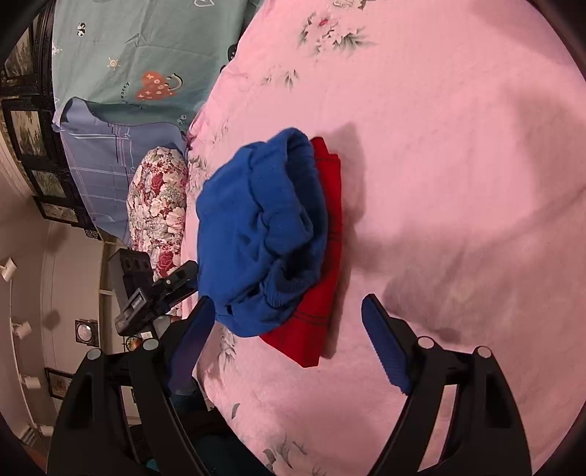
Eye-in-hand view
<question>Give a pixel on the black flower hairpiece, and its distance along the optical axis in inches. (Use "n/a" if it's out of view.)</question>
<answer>n/a</answer>
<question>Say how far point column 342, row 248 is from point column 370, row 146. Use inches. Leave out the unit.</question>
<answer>3.3</answer>
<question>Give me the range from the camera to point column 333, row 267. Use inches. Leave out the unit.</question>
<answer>6.3</answer>
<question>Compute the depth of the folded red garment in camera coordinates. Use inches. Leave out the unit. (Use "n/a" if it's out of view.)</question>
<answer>6.2</answer>
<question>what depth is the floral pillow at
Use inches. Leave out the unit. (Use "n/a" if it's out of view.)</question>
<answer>26.5</answer>
